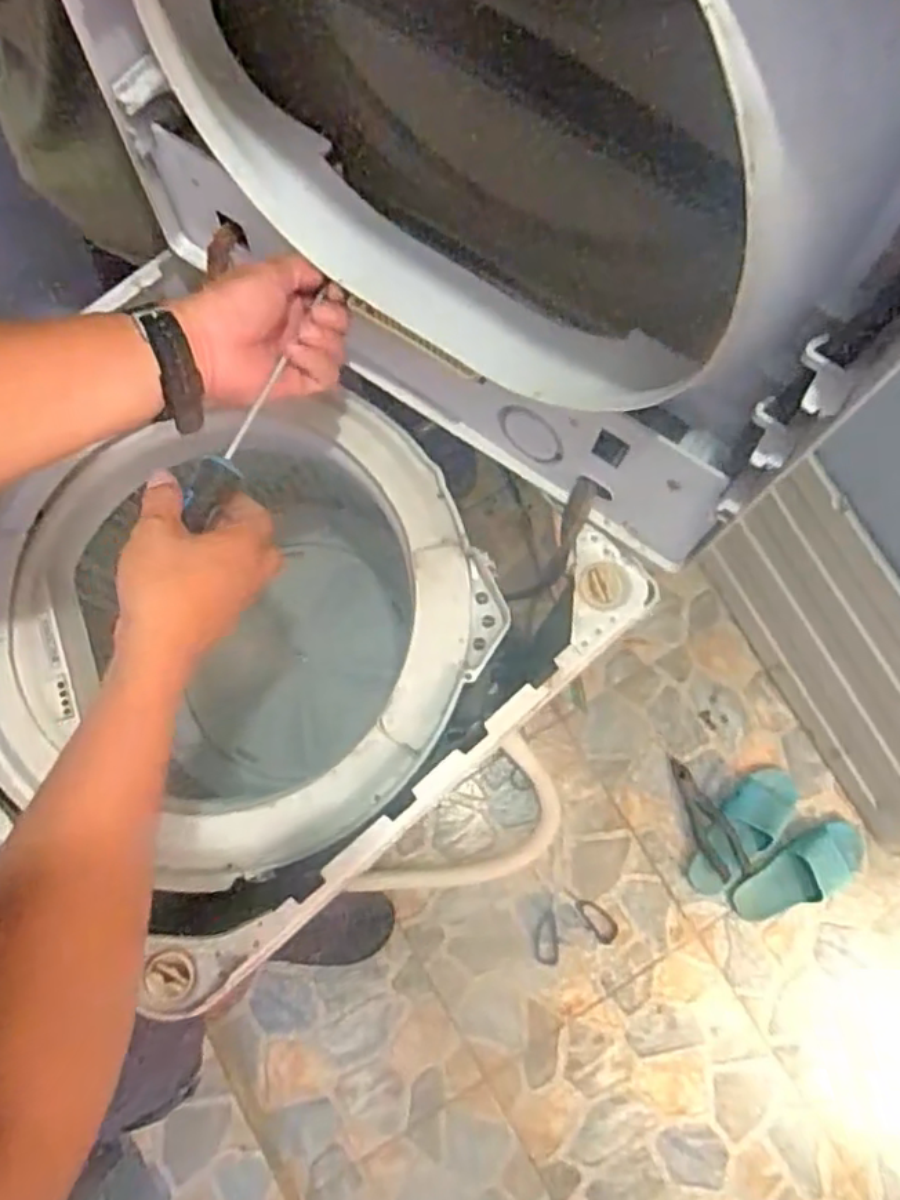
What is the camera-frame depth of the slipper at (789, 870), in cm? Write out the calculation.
Edge pixels: (739, 917), (860, 833)
Real size across the line of sight ≈ 23.3 cm
Size in pixels = √((860 - 739)² + (917 - 833)²) = 147 px
Focal length ≈ 810 px
Depth = focal length × real size / size in pixels = 810 × 23.3 / 147 = 128.4 cm
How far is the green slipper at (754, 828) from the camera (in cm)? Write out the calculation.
Edge pixels: (777, 768), (705, 895)
Real size across the line of sight ≈ 23.3 cm
Size in pixels = √((777 - 705)² + (895 - 768)²) = 146 px
Depth = focal length × real size / size in pixels = 810 × 23.3 / 146 = 129.3 cm
